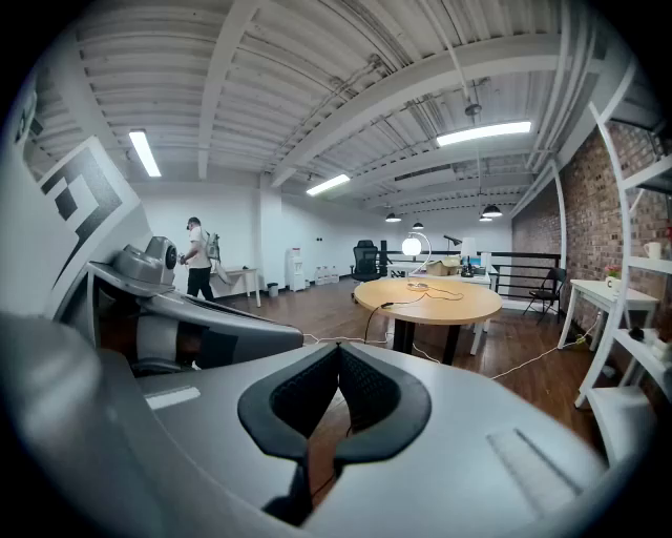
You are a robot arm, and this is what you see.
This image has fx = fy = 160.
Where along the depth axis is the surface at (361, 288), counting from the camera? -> ~3.8 feet.
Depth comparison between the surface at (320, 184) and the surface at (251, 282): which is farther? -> The surface at (251, 282).
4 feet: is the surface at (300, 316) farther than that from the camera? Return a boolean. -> True
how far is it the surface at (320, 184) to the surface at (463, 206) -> ~15.7 feet.
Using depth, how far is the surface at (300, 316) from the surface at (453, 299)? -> ~7.2 feet.
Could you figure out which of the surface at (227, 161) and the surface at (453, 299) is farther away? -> The surface at (227, 161).
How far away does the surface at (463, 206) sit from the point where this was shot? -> ~14.3 feet.
